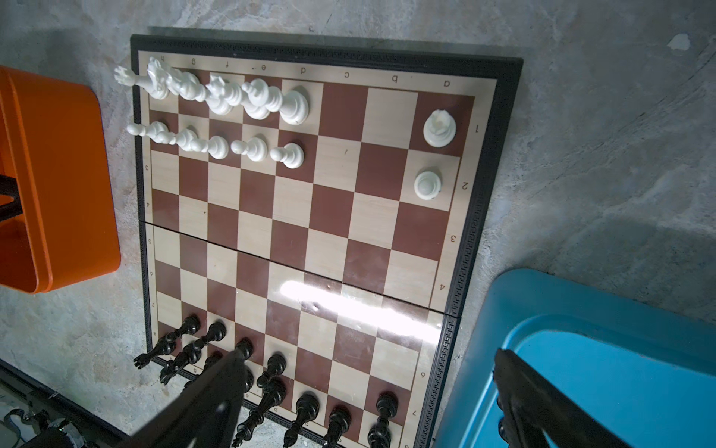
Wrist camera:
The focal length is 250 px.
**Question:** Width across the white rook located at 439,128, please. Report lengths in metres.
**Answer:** 0.018

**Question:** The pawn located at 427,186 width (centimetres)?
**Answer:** 1.6

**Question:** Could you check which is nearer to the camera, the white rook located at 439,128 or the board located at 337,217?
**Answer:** white rook

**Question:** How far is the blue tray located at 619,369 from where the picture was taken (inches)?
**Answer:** 6.0

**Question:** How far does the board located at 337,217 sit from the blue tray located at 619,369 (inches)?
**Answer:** 7.7

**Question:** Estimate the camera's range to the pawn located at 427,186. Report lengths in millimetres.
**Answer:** 148

